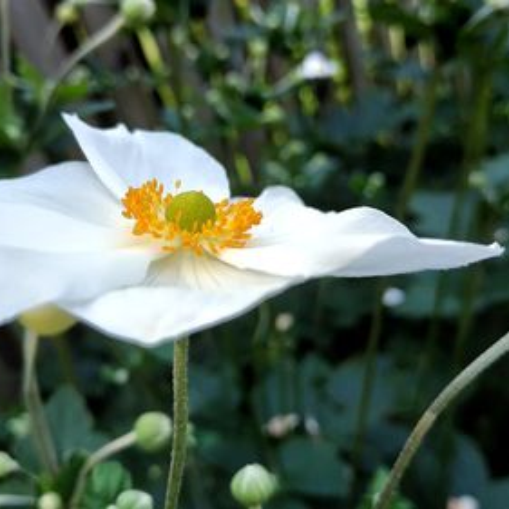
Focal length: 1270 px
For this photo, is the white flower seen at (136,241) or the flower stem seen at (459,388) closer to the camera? flower stem
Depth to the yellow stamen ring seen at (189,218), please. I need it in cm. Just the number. 15.7
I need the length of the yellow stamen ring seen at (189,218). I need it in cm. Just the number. 1.7
